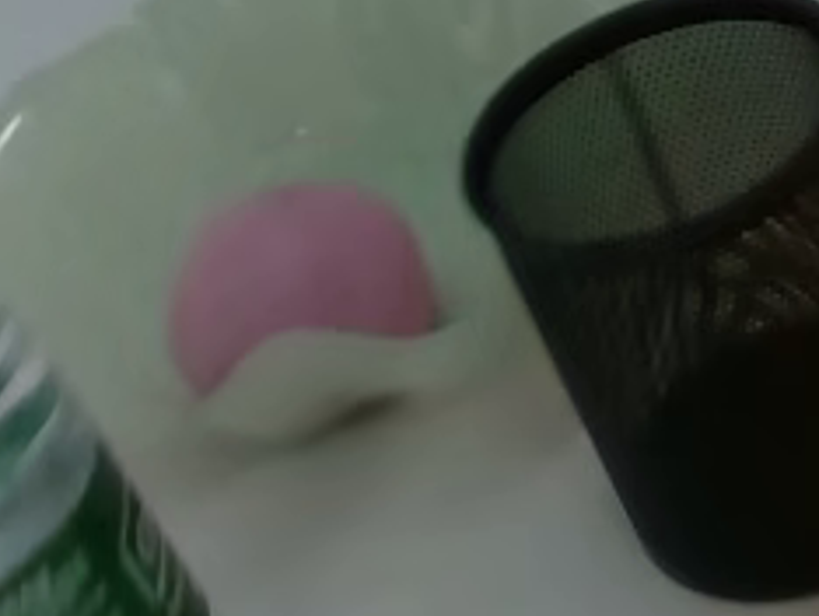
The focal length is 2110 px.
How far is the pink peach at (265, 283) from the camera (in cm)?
51.3
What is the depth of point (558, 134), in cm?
45.4
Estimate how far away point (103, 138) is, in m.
0.619
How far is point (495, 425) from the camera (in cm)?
52.0
